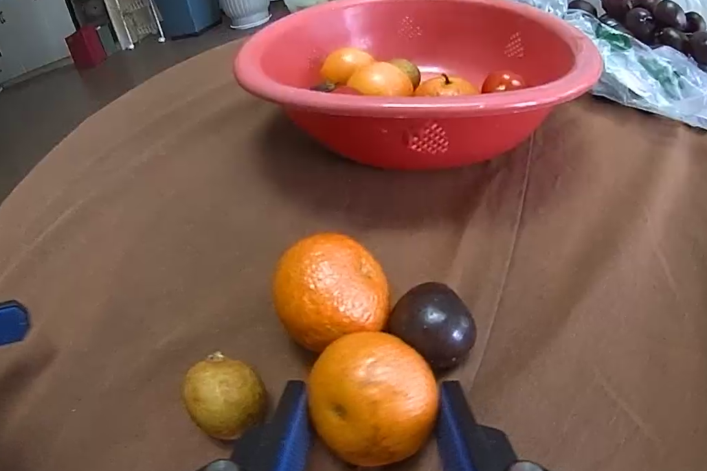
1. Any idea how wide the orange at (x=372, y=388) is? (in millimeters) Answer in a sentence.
The orange at (x=372, y=388) has a width of 35 mm.
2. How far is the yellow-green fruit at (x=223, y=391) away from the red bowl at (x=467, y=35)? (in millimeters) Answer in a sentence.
As the crow flies, the yellow-green fruit at (x=223, y=391) to the red bowl at (x=467, y=35) is 272 mm.
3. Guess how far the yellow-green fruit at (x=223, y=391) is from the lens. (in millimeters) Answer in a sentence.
In camera coordinates, the yellow-green fruit at (x=223, y=391) has a depth of 116 mm.
